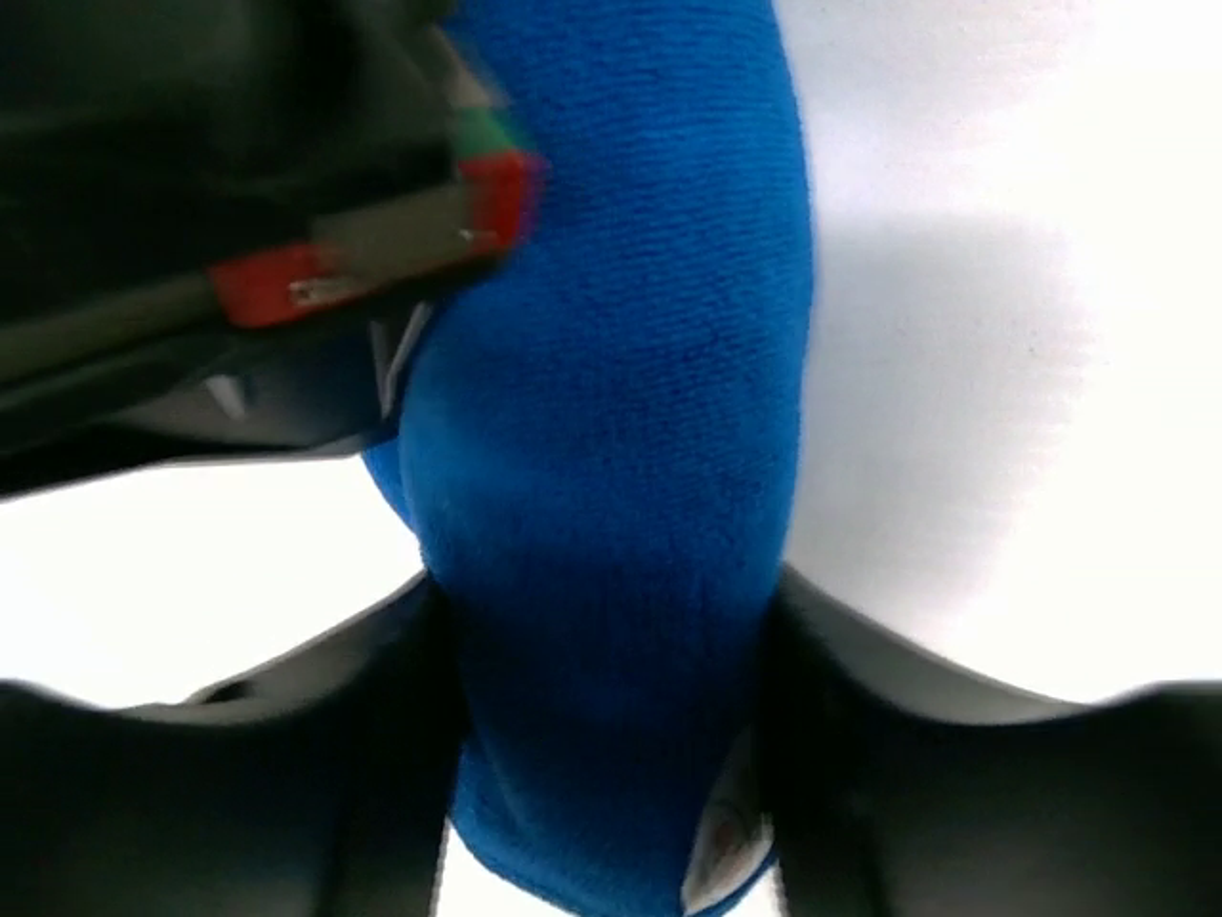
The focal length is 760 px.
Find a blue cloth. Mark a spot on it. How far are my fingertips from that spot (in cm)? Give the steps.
Where the fingertips would meet: pixel (605, 541), depth ≈ 14.9 cm
Blue cloth: pixel (587, 469), depth ≈ 9.7 cm
Forward = object depth − fingertip depth = 9.7 − 14.9 = -5.2 cm
Right of the fingertips ≈ -0.2 cm
Down from the fingertips ≈ -1.5 cm
Straight-line distance = √(forward² + right² + down²) = √((-5.2)² + (-0.2)² + (-1.5)²) = 5.4 cm
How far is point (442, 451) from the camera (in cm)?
10.5
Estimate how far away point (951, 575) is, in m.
0.134
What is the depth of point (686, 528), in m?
0.099
